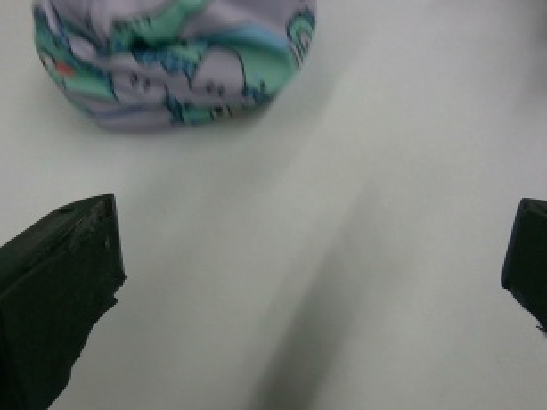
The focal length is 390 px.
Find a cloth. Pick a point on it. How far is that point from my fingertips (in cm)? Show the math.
Where the fingertips would meet: pixel (309, 222), depth ≈ 11.4 cm
Cloth: pixel (166, 54), depth ≈ 14.7 cm
Ahead = object depth - fingertip depth = 14.7 - 11.4 = 3.3 cm
Right of the fingertips ≈ -5.1 cm
Down from the fingertips ≈ -6.2 cm
Distance = √(ahead² + right² + down²) = √(3.3² + (-5.1)² + (-6.2)²) = 8.7 cm
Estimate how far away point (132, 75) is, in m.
0.151
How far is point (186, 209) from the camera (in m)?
0.181
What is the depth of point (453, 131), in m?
0.203
